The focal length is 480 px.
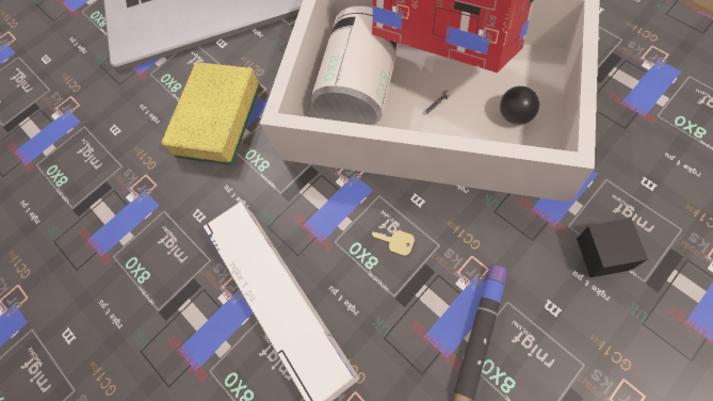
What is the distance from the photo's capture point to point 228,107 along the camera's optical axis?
1.698 feet

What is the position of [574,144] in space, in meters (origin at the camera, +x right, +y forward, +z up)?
(0.194, 0.411, 0.049)

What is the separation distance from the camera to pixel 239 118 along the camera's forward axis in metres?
0.52

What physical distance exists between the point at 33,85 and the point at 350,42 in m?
0.41

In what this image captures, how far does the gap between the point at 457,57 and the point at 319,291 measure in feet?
0.83

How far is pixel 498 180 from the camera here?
0.45m

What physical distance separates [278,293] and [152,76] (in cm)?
33.5

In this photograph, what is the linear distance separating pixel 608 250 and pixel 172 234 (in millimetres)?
418

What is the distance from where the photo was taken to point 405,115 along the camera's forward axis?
51.7 centimetres

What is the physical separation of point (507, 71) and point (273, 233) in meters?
0.31

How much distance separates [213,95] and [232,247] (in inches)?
7.07

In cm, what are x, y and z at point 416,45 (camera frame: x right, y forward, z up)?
(5.7, 44.9, 14.8)

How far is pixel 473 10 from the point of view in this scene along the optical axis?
1.296ft

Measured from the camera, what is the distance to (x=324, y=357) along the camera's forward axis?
0.40 m

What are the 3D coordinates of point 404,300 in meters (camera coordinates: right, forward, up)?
(0.045, 0.446, -0.092)

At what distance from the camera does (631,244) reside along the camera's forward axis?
0.40m

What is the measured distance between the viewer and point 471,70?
0.53m

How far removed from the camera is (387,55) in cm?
48.4
